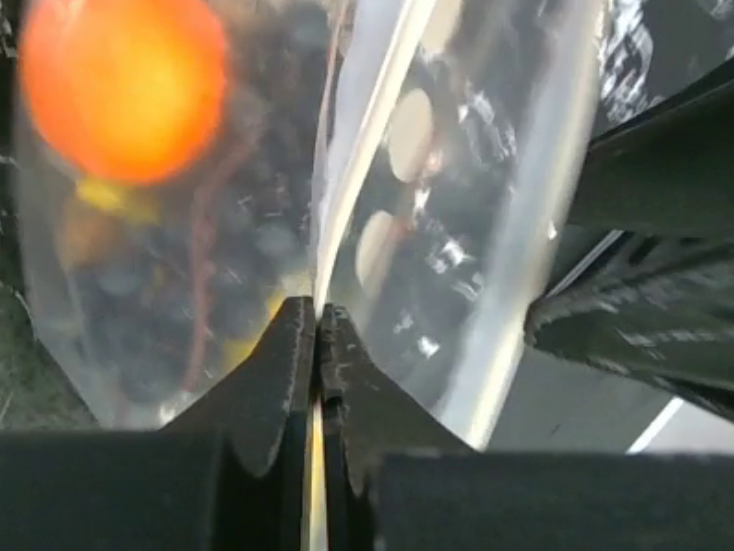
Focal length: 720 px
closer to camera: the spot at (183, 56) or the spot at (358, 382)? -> the spot at (358, 382)
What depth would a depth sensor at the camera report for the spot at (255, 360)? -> about 10.5 centimeters
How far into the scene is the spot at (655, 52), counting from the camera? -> about 47.3 centimeters
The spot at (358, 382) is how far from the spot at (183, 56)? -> about 17.4 centimeters
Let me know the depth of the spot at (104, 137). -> about 23.8 centimeters
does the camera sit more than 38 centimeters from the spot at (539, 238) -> no
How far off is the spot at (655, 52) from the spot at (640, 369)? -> about 39.0 centimeters
